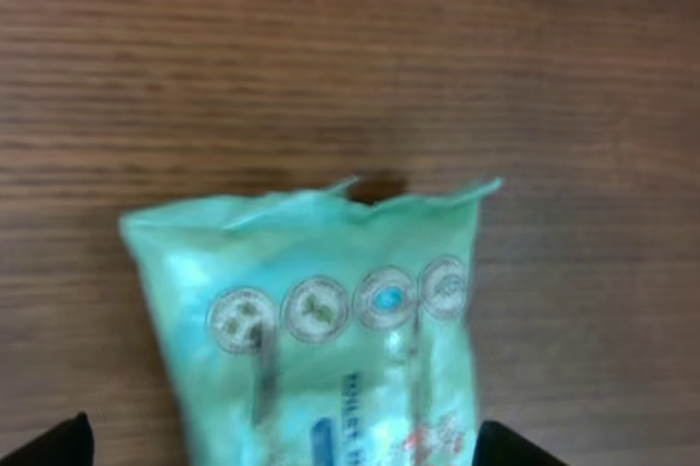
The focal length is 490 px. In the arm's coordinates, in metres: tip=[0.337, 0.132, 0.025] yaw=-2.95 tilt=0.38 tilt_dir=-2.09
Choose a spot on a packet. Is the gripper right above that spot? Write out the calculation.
Packet: at (306, 283)
Where the gripper would land: (269, 419)
Offset right in the picture ≈ 0.008 m
Offset up in the picture ≈ 0.030 m
Picture right, in the arm's axes = (cos(yaw), sin(yaw)) = (cos(-2.95), sin(-2.95)) = (-0.982, -0.190)
Picture up, in the arm's axes = (-sin(yaw), cos(yaw)) = (0.190, -0.982)
Move = offset right × picture right + offset up × picture up = 0.008 × (-0.982, -0.190) + 0.030 × (0.190, -0.982) = (-0.002, -0.031) m
Target = tip + move = (0.337, 0.132) + (-0.002, -0.031) = (0.335, 0.101) m
Distance to move = √((-0.002)² + (-0.031)²) = 0.031 m
Lined up (within 0.02 m)? 0.031 ≥ 0.02, so no
